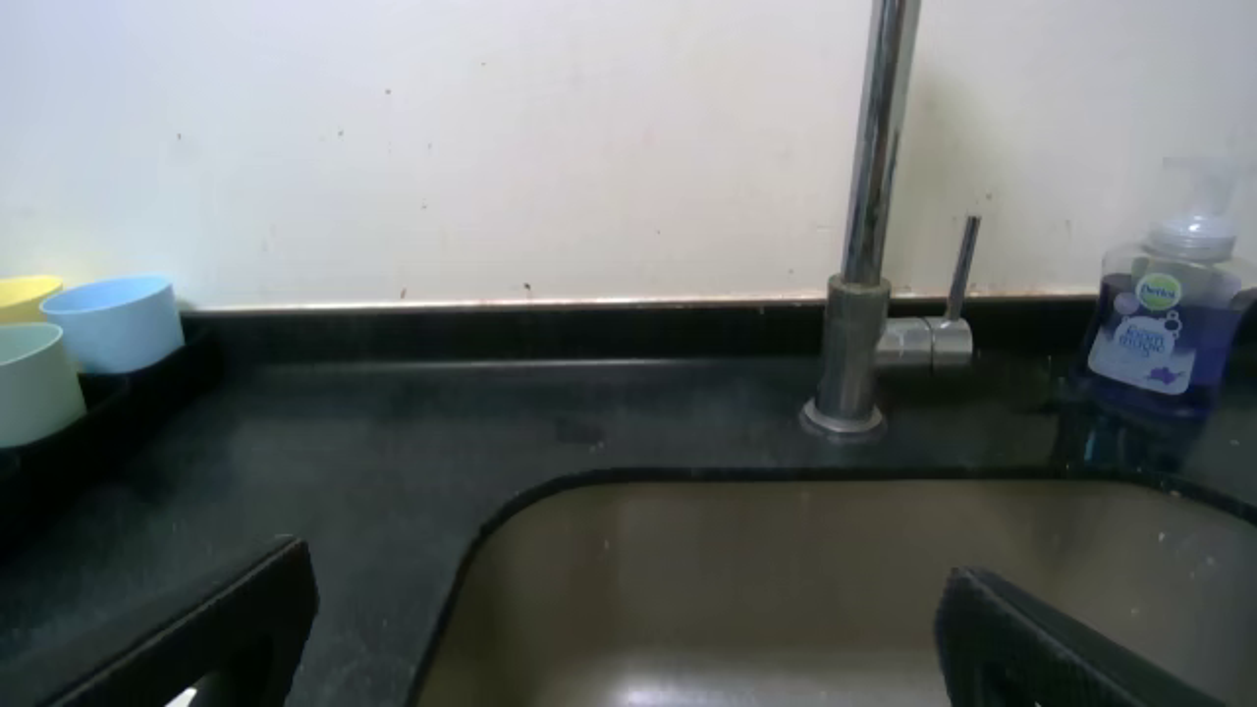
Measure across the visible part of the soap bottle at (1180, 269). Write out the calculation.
Physical size ≈ 15.9 cm
Endpoints: (1141, 415), (1210, 159)
Size in pixels = sqrt((1210 - 1141)^2 + (415 - 159)^2) = 265 px
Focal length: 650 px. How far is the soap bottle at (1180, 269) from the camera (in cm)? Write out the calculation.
Distance from the camera = focal length * physical size / size in pixels = 650 * 15.9 / 265 = 39.0 cm
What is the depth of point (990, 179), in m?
0.453
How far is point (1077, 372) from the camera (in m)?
0.451
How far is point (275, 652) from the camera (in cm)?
8.7
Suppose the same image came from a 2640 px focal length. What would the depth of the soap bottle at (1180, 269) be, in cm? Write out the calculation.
Distance from the camera = focal length * physical size / size in pixels = 2640 * 15.9 / 265 = 158.4 cm
